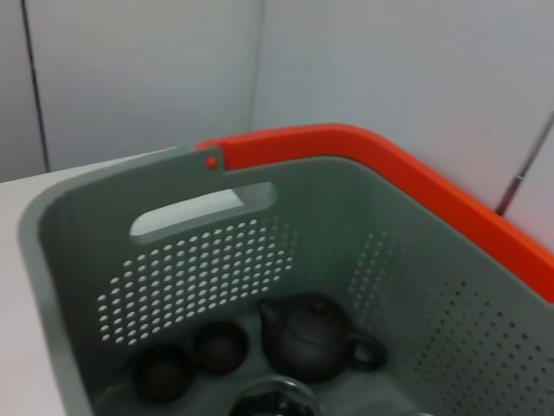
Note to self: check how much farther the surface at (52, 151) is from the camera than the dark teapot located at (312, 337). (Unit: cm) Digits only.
26.5
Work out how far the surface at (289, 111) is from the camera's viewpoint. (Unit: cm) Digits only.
72.4
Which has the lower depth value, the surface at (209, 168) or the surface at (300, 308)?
surface at (209, 168)
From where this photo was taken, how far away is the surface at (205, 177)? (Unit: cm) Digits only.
35.7
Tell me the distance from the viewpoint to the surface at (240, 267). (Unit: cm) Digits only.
43.9
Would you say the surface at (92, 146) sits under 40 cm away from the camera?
No
